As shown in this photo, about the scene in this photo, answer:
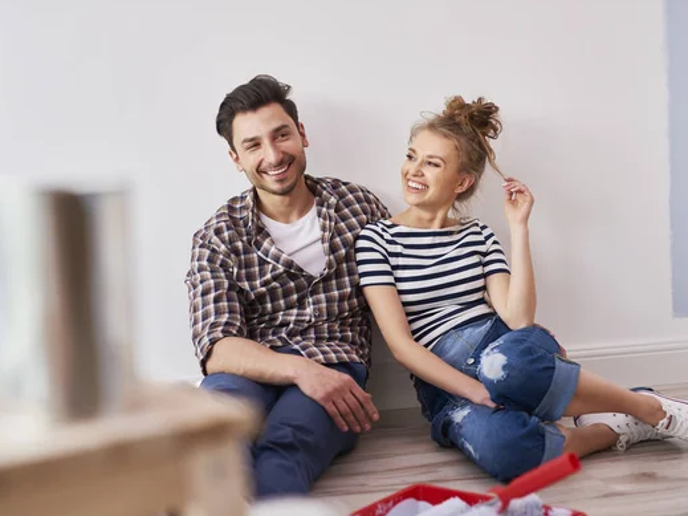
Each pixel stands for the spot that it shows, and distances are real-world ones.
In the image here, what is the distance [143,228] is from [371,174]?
0.50 meters

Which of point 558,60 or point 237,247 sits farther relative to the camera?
point 558,60

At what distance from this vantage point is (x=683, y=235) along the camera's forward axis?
2014mm

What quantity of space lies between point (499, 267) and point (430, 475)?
0.44 metres

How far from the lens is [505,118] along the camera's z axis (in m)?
1.90

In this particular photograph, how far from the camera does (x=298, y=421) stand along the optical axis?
4.53 feet

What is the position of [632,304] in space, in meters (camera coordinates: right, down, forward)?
(0.68, 0.11, 2.00)

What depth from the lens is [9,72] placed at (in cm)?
167

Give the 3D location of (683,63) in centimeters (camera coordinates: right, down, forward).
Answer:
(80, -46, 198)

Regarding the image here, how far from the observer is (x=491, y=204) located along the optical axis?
190 cm

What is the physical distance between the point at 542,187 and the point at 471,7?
435 mm

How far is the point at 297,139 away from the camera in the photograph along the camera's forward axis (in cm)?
166

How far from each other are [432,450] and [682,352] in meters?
0.77

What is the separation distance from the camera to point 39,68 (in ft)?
5.52

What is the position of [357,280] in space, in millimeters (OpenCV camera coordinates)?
(26, 45, 1673)

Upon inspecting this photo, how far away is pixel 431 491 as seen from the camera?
3.89 ft

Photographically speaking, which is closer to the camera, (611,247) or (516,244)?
(516,244)

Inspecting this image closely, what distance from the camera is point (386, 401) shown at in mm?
1898

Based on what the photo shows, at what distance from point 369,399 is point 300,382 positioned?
0.41 feet

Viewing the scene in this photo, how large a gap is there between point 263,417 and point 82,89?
776mm
